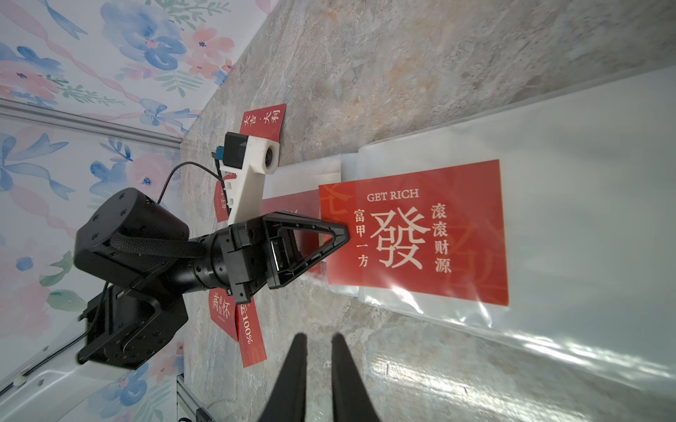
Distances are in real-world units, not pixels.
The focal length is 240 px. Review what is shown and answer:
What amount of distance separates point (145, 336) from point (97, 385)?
7.5cm

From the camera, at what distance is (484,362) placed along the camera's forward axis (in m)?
0.180

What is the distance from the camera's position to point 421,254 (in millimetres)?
195

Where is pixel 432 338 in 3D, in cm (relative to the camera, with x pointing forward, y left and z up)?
(20.7, -9.6, -10.4)

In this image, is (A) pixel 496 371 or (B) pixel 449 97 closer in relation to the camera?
(A) pixel 496 371

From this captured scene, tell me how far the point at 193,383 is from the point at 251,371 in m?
0.348

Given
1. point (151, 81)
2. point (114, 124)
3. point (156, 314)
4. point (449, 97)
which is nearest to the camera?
point (449, 97)

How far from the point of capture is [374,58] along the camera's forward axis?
259mm

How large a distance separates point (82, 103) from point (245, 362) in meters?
0.743

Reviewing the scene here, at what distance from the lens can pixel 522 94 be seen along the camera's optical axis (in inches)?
6.67

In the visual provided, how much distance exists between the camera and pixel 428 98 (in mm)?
216

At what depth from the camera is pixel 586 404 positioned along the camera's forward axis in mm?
143

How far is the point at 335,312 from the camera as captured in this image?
28.6 centimetres

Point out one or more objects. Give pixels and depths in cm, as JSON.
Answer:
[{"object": "GET RICH card", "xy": [414, 234], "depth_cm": 19.8}]

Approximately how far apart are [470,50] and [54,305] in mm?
960

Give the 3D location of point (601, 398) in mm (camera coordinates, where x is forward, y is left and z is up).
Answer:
(139, -164, -103)

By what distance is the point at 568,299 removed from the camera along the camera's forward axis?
0.142 meters

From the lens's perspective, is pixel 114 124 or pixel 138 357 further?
pixel 114 124
